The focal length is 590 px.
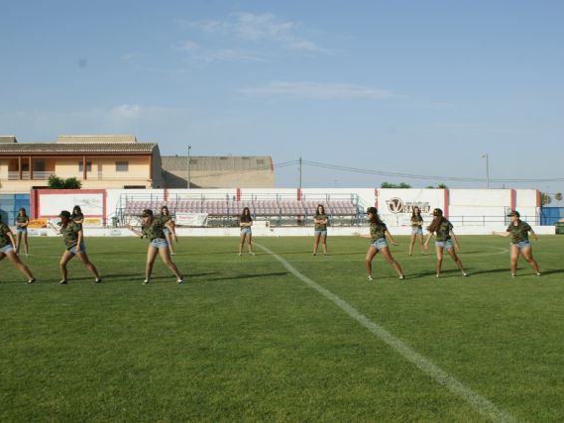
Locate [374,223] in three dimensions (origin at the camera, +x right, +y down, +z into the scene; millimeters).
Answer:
(2123, 275, 13555)

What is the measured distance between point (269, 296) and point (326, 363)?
4.97 meters

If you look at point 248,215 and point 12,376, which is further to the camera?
point 248,215

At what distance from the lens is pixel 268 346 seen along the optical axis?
23.0ft

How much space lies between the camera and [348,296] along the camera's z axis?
1116cm

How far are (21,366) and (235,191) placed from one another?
52.3 metres

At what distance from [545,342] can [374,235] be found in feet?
21.2

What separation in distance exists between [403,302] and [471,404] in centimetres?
549

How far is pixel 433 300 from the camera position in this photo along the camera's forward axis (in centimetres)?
1070

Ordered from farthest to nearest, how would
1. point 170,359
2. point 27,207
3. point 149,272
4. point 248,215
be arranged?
point 27,207
point 248,215
point 149,272
point 170,359

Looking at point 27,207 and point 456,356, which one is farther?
point 27,207

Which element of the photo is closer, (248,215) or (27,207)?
(248,215)

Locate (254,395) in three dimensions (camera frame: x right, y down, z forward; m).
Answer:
(-0.25, 1.63, 5.19)

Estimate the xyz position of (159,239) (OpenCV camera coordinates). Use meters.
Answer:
(-2.76, 0.62, 13.13)

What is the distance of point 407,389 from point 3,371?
4.01 m

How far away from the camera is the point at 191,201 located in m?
56.6

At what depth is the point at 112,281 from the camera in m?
13.7

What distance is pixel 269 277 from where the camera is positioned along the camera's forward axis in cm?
1451

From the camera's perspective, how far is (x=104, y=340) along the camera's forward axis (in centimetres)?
735

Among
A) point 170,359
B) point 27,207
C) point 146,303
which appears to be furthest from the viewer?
point 27,207

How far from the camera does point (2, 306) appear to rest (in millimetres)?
9971

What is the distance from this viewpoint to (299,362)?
6313 millimetres

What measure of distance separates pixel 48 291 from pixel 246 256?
10610 millimetres
